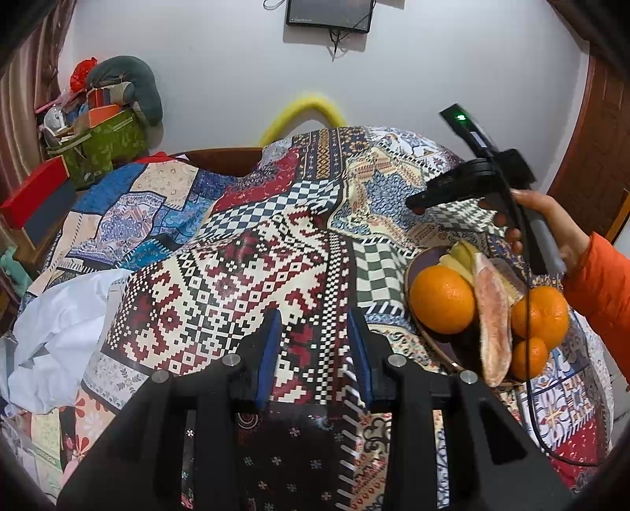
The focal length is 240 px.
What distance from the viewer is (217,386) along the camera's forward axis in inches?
2.48

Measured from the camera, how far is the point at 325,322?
177mm

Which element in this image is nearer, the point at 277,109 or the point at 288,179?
the point at 288,179

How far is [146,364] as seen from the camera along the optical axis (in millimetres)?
143

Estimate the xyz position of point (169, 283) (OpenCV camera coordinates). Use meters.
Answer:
(-0.127, 0.026, 0.181)

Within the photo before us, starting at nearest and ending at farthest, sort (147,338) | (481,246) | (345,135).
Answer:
(147,338), (481,246), (345,135)

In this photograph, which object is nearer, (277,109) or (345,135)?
(345,135)

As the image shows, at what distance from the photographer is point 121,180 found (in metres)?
0.56

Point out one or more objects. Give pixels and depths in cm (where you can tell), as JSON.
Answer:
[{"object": "dark plate", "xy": [417, 275]}, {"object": "red box", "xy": [31, 197]}, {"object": "pinkish-orange elongated fruit", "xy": [492, 326], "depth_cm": 14.1}, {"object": "patterned patchwork cloth", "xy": [243, 267], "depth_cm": 20.2}]

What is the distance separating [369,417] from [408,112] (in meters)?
1.45

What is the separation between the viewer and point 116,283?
20.1cm

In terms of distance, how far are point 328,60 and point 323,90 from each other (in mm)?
176

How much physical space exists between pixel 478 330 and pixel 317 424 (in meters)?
0.15

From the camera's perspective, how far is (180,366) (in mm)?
149

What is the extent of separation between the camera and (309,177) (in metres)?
0.42

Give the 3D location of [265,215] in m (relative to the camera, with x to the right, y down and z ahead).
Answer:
(-0.072, -0.054, 0.340)

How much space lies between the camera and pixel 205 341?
6.46 inches
